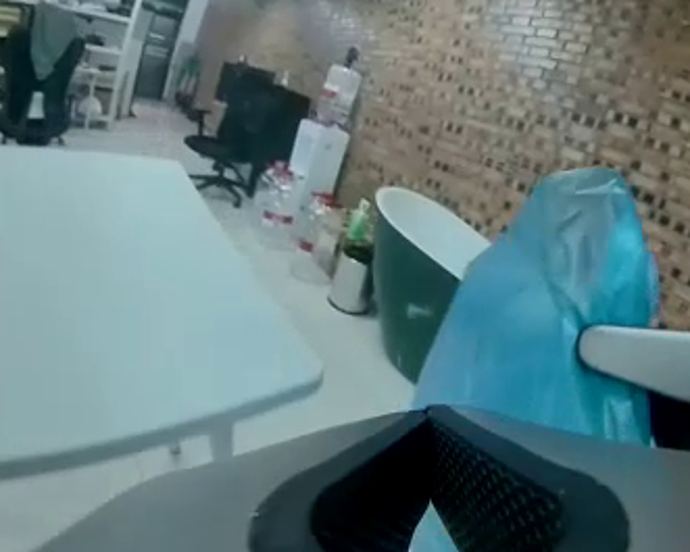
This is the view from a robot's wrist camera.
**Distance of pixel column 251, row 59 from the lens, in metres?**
~3.813m

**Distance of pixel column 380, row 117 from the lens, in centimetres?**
~201.0cm

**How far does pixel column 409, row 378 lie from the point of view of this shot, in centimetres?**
~127.4cm

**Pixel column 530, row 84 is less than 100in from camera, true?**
Yes

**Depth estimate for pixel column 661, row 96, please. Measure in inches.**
~29.0in

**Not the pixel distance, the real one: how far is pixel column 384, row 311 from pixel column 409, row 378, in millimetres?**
~300mm

